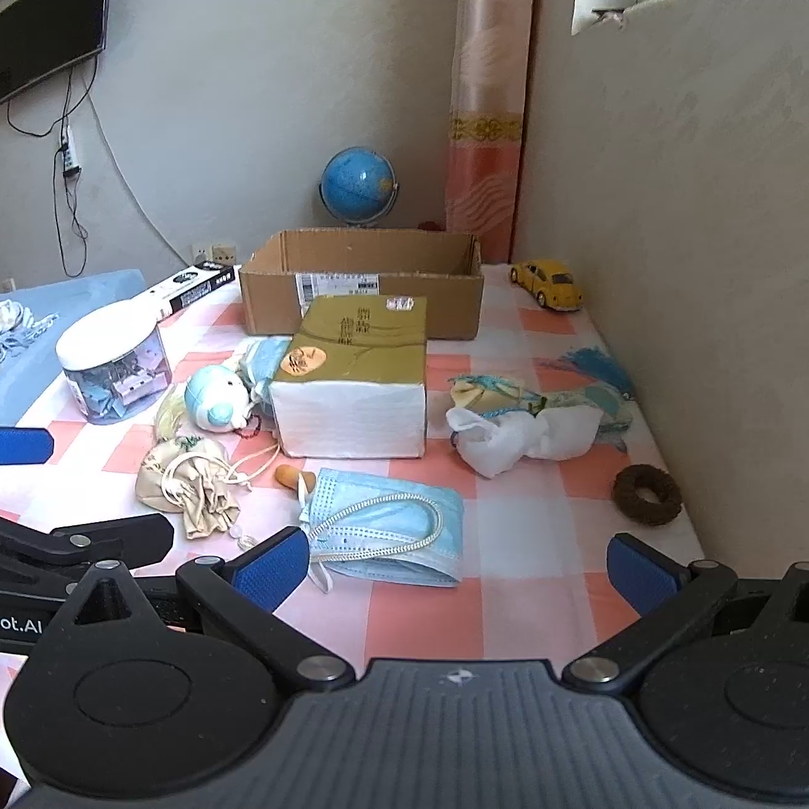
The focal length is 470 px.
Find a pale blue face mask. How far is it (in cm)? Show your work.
Pixel: (386, 526)
Opposite edges: (382, 476), (382, 580)
Size in the image = 580 - 476 = 104 px
Real size ≈ 5.3 cm
Depth = focal length · real size / size in the image = 470 · 5.3 / 104 = 24.0 cm
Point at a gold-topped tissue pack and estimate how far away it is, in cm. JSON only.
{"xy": [350, 379], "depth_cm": 26.1}
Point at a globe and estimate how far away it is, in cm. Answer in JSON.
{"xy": [357, 184], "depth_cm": 103.0}
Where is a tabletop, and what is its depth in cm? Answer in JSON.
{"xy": [526, 607], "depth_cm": 21.7}
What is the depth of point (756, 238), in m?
0.21
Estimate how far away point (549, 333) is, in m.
0.45
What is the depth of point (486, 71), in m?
0.71
